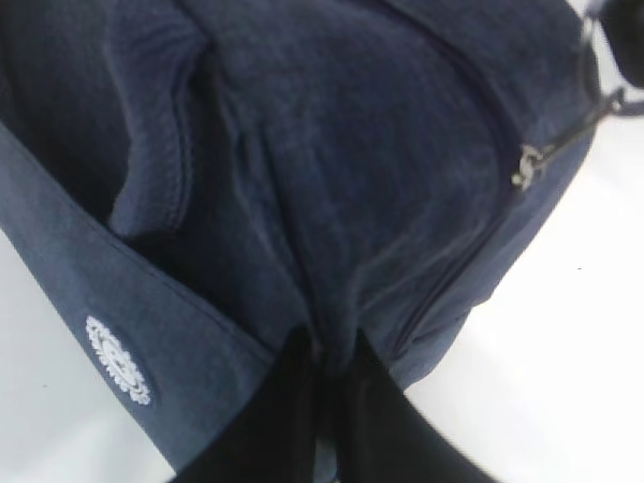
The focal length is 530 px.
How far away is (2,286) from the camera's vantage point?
21.3 cm

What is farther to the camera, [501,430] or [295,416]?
[501,430]

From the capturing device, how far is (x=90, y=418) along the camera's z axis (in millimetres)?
193

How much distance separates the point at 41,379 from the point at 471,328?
0.171m

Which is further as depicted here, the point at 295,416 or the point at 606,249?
the point at 606,249

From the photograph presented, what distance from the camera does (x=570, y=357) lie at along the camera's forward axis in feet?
0.735

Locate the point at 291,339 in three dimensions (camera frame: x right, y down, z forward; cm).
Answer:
(-0.6, 2.0, 10.8)

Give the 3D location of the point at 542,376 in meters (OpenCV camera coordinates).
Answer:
(0.089, 0.055, 0.218)

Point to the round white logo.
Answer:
(118,359)

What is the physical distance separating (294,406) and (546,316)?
0.180 m

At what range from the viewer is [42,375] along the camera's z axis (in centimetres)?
19.9

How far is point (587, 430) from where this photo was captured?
0.691ft

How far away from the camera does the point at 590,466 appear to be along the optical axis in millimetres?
205

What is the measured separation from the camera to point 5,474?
18.3 cm

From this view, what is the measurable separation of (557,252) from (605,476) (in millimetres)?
94

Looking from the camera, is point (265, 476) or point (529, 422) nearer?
point (265, 476)

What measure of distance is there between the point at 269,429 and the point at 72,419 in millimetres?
146

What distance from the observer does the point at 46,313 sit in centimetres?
21.0
